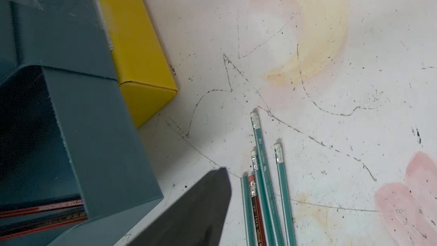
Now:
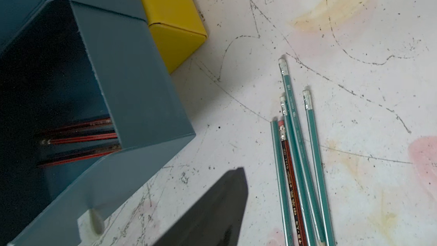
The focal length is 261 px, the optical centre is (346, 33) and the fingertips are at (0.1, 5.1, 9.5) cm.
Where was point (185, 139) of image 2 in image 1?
[152, 203]
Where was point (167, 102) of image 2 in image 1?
[135, 164]
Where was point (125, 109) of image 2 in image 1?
[93, 175]
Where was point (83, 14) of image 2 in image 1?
[54, 78]
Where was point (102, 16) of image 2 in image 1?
[75, 79]
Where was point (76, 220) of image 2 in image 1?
out of view
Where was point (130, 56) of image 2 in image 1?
[100, 119]
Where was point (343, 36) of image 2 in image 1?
[313, 89]
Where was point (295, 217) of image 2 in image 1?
out of view
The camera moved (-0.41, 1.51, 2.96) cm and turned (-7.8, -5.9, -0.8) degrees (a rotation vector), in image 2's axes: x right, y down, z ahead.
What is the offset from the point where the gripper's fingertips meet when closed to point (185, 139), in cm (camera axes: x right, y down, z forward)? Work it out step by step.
Match in image 1: (152, 203)
Lens distortion: small, but non-square pixels can throw off triangulation
Depth by eye ~ 21.9 cm
Right of the camera ~ -13.6 cm
Down from the camera ~ 8.3 cm
Offset = (right, down, depth) - fingertips = (-13.6, 8.3, 21.9) - (0.1, 5.1, 9.5) = (-13.7, 3.2, 12.4) cm
If I closed now, would that point be between the fingertips? no
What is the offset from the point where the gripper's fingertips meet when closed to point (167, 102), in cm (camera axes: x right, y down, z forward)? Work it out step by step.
Match in image 1: (135, 164)
Lens distortion: small
With the camera's turn undone = (135, 164) rotated by (7.8, 5.9, 0.8) degrees = (184, 112)
Shift in x = 184 - 167 = 17 px
Pixels from centre = 184 - 346 = -162 px
Depth = (focal length * move right - pixels from centre * move ahead) / shift = (261 * (-0.41) - (-162) * 2.96) / 17 = (-107.01 - (-479.52)) / 17 = 372.51 / 17 = 21.9 cm
Right of the camera ~ -15.1 cm
Down from the camera ~ 5.4 cm
Offset = (right, down, depth) - fingertips = (-15.1, 5.4, 21.9) - (0.1, 5.1, 9.5) = (-15.2, 0.3, 12.4) cm
If I closed now, would that point be between the fingertips? no
